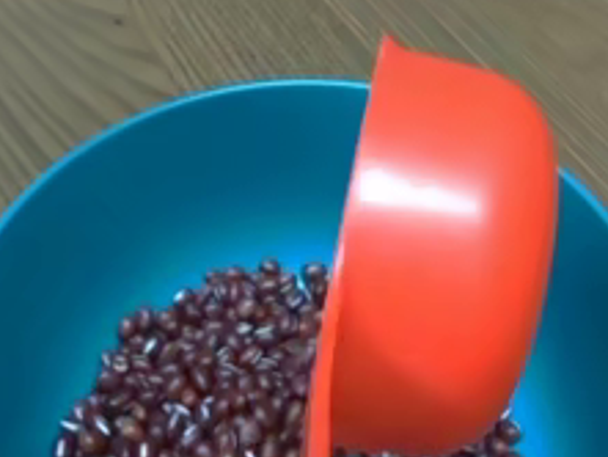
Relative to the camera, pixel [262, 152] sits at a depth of 26.8 centimetres.
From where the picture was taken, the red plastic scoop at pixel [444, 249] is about 11.1 centimetres away.
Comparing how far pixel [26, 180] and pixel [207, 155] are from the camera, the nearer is pixel [207, 155].
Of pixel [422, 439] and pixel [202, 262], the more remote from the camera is pixel [202, 262].
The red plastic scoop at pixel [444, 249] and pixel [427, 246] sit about 0.2 centimetres from each other.
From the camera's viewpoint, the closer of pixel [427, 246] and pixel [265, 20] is pixel [427, 246].
